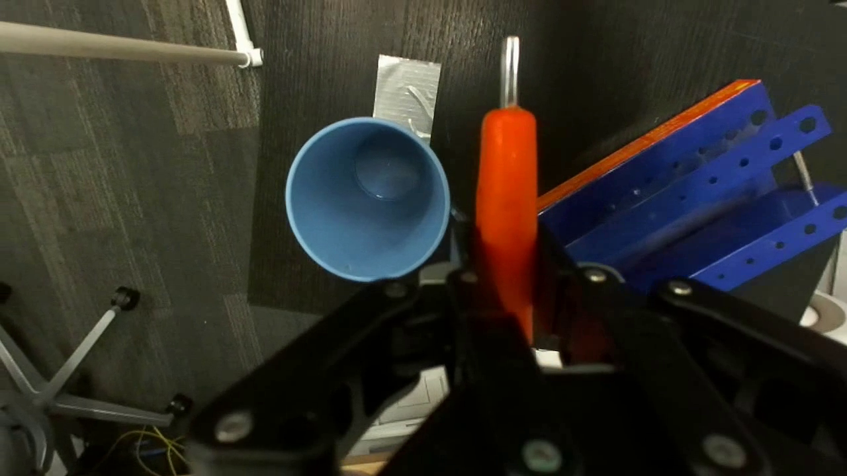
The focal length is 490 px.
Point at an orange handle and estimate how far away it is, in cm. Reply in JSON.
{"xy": [507, 189], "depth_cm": 14.8}
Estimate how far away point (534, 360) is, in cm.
8.8
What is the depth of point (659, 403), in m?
0.07
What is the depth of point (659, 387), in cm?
7.9
